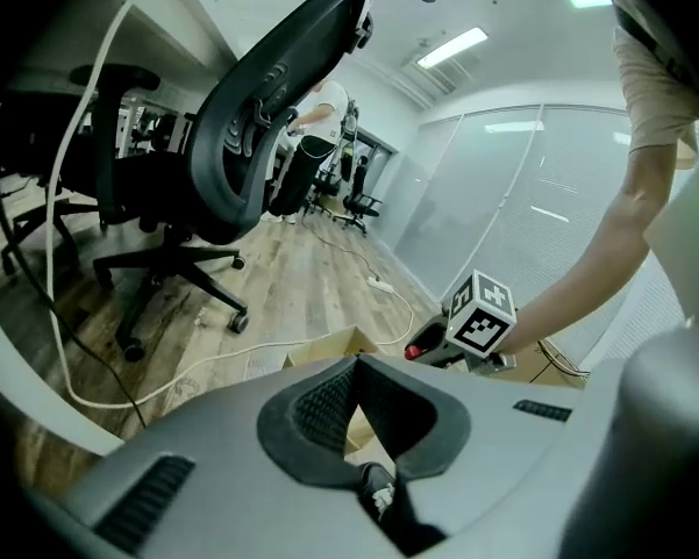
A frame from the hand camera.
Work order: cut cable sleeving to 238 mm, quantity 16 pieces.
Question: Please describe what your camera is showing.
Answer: It's a wide-angle view of an office with a wood-look floor, black wheeled chairs, frosted glass panels, and a person's arm reaching toward a device with a cube of black-and-white markers.

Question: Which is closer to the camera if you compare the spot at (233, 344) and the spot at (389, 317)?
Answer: The spot at (233, 344).

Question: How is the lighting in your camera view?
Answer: The room is brightly lit, with the ceiling light looking almost pure white.

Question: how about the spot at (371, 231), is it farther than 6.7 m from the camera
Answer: No.

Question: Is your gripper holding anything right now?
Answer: Nothing that I can see

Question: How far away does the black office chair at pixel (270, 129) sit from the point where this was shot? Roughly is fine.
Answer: 0.3 m.

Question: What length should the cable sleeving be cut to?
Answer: 238 mm

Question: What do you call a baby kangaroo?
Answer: A joey

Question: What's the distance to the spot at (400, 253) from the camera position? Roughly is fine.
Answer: 2.3 m.

